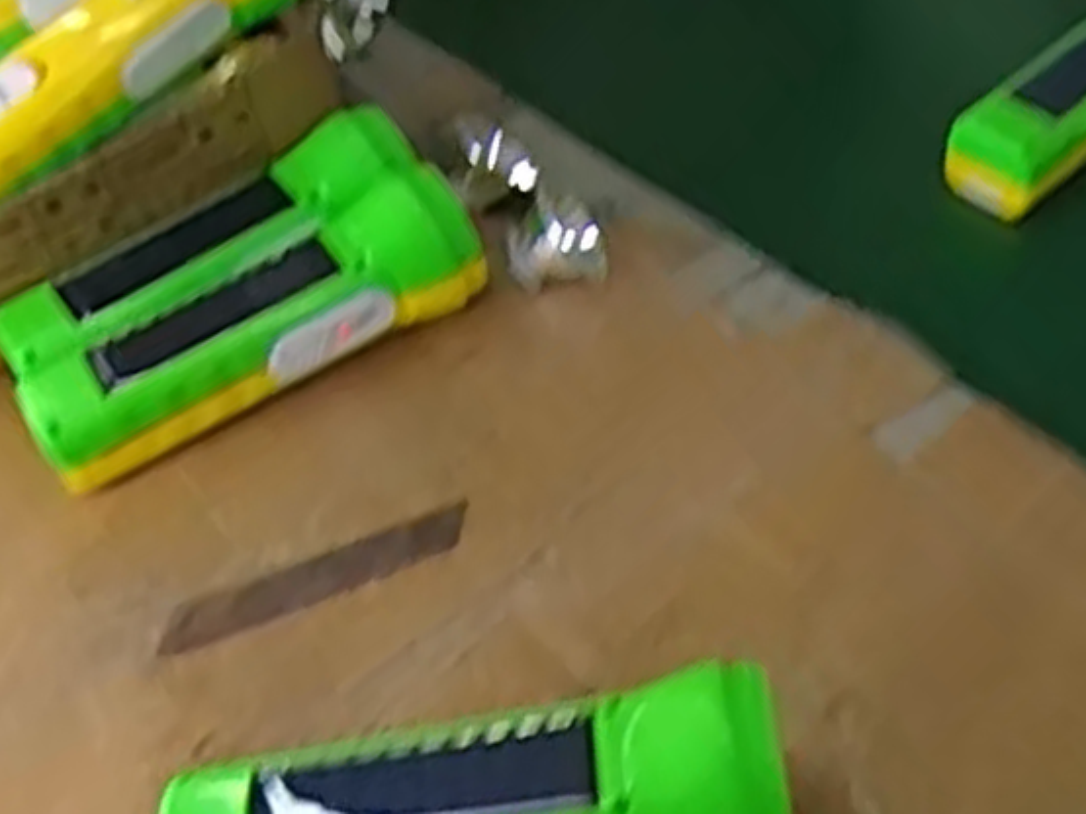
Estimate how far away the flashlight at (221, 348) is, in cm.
51.3
